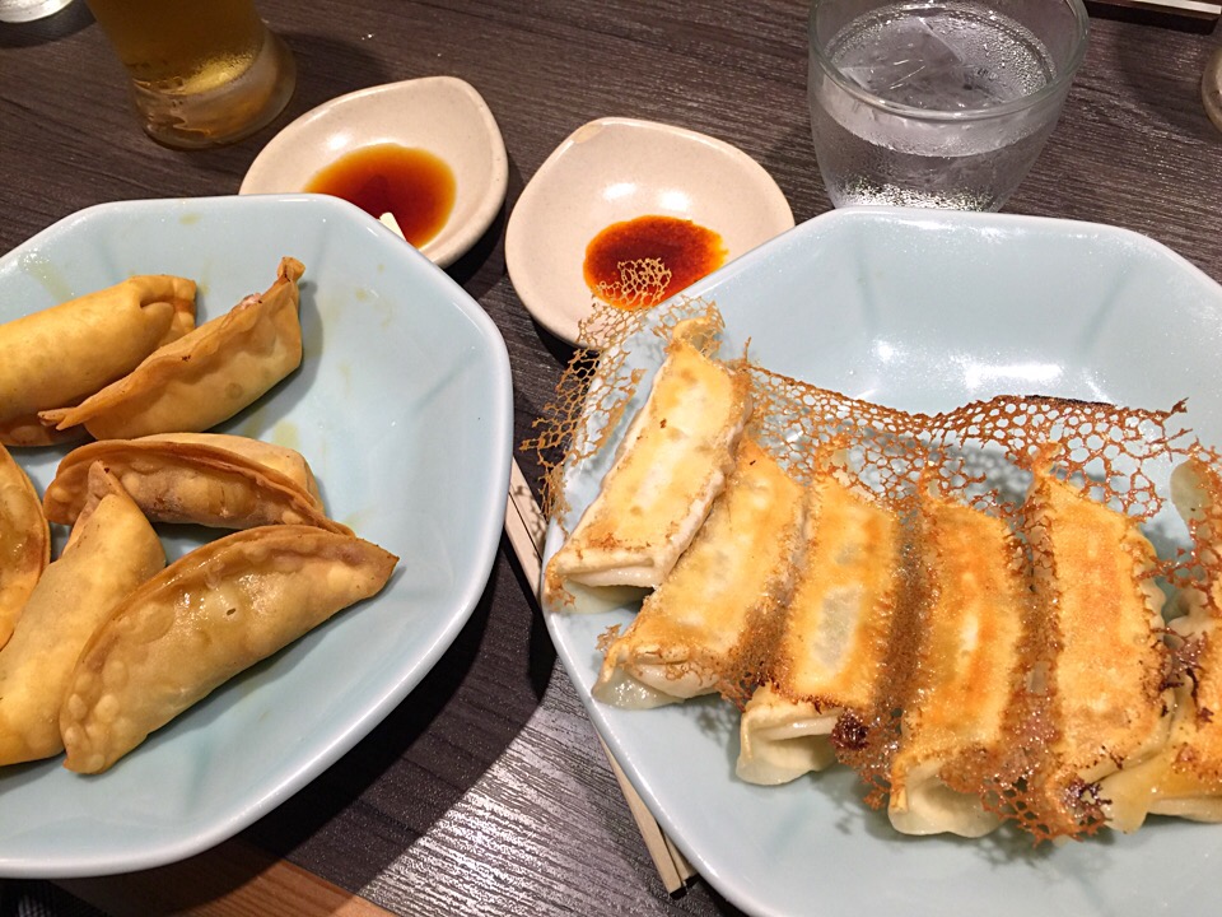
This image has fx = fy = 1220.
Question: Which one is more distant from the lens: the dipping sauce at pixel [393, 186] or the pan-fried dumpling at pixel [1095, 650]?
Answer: The dipping sauce

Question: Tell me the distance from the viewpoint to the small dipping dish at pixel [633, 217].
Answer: 43.8 cm

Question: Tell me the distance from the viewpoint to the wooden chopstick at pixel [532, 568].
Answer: 33.2 cm

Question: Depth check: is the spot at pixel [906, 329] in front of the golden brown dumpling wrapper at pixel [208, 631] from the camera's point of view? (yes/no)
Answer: No

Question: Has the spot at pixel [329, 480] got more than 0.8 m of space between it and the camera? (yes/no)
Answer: No

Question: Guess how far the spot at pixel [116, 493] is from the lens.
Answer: 32.0 cm

